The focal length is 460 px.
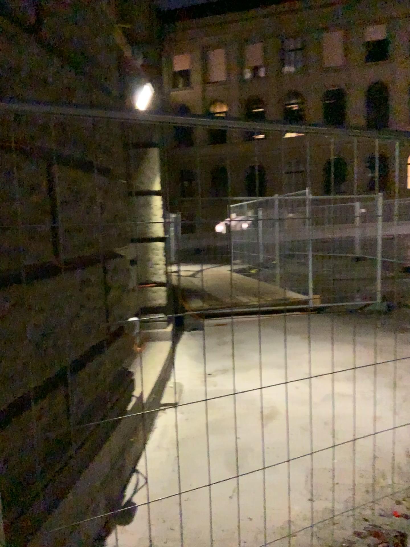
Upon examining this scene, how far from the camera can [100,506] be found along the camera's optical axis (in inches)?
85.2

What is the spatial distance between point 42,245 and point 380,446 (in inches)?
98.1

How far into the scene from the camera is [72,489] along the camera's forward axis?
205 cm

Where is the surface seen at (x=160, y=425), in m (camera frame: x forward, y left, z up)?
(3.42, 0.33, -1.18)

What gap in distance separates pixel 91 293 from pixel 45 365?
2.09 ft

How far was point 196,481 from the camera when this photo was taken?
9.14 feet

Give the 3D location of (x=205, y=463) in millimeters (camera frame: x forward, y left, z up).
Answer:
(2963, -6, -1275)

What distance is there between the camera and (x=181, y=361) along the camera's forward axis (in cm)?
437

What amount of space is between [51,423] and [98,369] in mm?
663

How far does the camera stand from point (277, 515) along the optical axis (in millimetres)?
2498

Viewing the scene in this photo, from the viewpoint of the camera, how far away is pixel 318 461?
2979 mm

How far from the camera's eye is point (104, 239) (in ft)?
8.81

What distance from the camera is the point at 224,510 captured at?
99.2 inches

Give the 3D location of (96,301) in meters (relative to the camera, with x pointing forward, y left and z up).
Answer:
(2.52, 0.60, -0.19)

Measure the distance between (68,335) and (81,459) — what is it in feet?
1.85

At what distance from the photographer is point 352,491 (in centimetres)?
268
